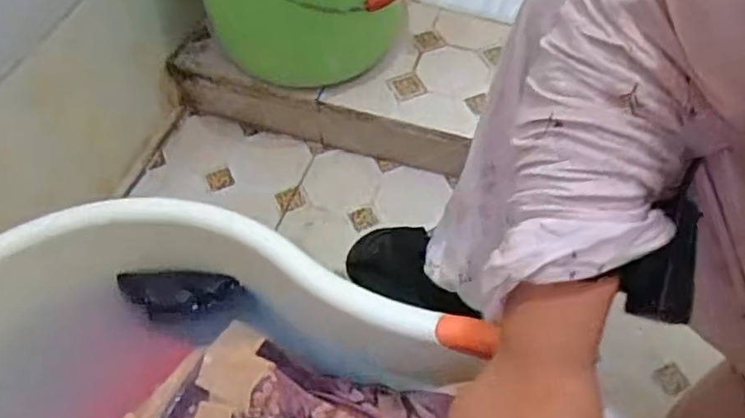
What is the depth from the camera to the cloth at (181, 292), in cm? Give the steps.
Edges: (119, 292), (245, 292)
Actual size across the line of sight ≈ 12.0 cm
Size in the image = 245 − 119 = 126 px
Focal length ≈ 620 px
Depth = focal length × actual size ÷ size in the image = 620 × 12.0 ÷ 126 = 59.0 cm
